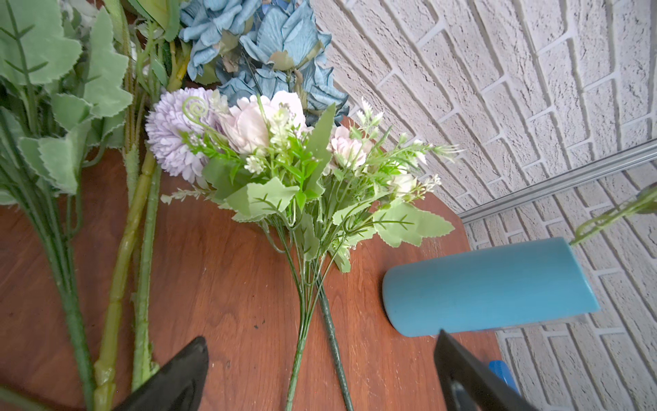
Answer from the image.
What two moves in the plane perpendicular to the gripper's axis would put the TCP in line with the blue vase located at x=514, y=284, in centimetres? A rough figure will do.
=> 21 centimeters right, then 8 centimeters down
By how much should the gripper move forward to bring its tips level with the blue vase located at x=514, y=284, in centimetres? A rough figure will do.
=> 12 centimeters
